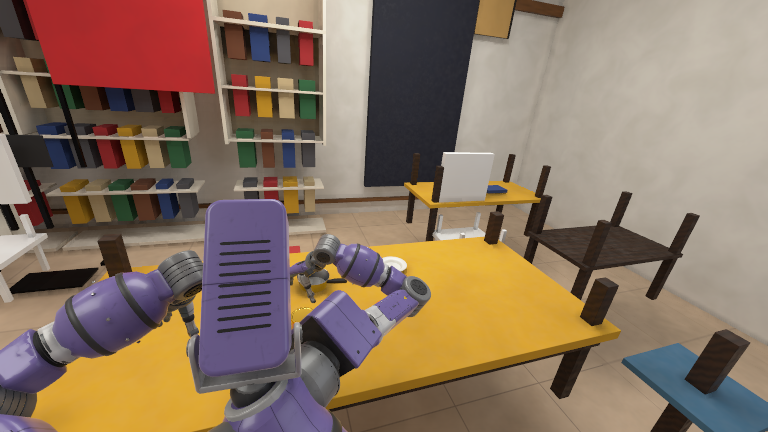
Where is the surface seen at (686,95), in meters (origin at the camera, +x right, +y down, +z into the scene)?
(2.759, -1.099, 2.784)

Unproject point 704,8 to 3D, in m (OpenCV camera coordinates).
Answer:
(2.767, -1.791, 2.636)

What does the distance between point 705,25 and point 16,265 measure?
20.598 feet

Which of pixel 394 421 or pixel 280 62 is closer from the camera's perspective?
pixel 394 421

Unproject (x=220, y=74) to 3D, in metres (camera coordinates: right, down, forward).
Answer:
(-1.444, -1.249, 2.696)

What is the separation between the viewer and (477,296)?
142.0cm

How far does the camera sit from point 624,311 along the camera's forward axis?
2.657m

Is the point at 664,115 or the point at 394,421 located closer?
the point at 394,421

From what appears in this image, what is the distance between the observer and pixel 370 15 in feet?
10.955

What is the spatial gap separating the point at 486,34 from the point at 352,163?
7.441ft

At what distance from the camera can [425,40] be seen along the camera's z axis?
11.574 ft

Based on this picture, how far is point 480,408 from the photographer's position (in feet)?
5.719

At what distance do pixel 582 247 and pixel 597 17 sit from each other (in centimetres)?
307.6

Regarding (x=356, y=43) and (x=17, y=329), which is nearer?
(x=17, y=329)

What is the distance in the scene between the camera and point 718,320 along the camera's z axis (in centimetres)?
263.9

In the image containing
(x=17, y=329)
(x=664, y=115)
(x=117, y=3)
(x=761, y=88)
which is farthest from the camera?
(x=664, y=115)

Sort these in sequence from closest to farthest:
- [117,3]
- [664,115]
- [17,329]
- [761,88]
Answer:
[17,329], [117,3], [761,88], [664,115]

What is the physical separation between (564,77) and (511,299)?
12.408 ft

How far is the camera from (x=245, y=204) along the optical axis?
1.589 ft

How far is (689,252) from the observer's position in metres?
2.826

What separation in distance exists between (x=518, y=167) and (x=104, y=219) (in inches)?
203.72

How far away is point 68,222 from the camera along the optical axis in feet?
10.689

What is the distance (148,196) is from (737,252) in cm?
521.3
